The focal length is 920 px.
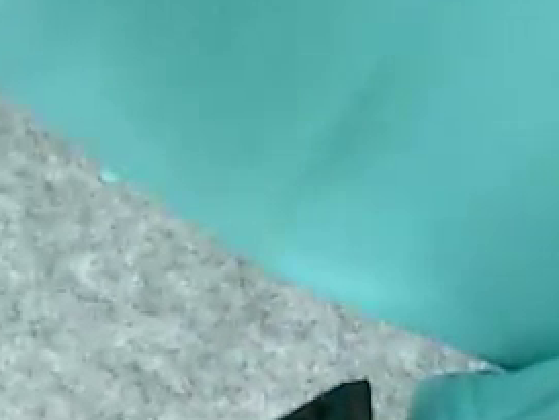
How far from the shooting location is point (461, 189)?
0.107 m

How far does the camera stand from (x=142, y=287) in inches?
6.42

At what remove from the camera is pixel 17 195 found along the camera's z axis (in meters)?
0.158

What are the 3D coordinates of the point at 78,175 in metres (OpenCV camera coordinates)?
(-0.032, -0.005, 0.155)

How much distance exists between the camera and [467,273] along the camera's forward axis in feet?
0.361

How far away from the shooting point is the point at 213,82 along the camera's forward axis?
0.109 meters

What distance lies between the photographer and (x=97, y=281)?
16.3 centimetres

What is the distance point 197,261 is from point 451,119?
0.220 ft

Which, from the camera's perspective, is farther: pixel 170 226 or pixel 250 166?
pixel 170 226

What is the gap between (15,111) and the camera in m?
0.152

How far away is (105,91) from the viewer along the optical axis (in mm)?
110

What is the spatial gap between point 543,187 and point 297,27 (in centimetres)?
3.4

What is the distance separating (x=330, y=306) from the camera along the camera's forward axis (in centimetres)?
16.3

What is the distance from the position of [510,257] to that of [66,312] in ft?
0.283

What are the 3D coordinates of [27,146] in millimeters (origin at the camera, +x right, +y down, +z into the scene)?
(-39, -10, 154)

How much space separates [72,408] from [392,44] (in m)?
0.101

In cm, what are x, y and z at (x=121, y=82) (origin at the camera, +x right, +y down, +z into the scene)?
(-1.7, -1.4, 11.0)

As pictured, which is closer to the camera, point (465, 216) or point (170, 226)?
point (465, 216)

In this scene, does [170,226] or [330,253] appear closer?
[330,253]

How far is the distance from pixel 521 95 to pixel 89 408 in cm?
10.6
